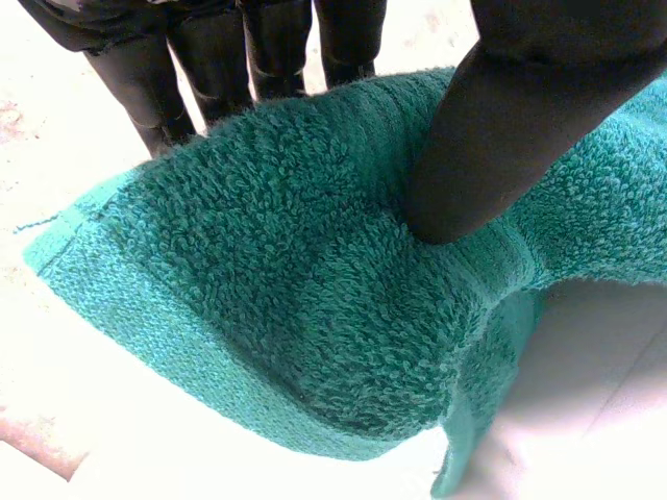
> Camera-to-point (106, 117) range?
57.2 cm
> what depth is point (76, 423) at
60.6 cm
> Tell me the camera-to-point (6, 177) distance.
53.6 cm
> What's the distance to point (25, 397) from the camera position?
57.6 cm
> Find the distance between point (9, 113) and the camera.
52.9 cm
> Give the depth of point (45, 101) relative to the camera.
54.2 cm
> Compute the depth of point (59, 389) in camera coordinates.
59.2 cm
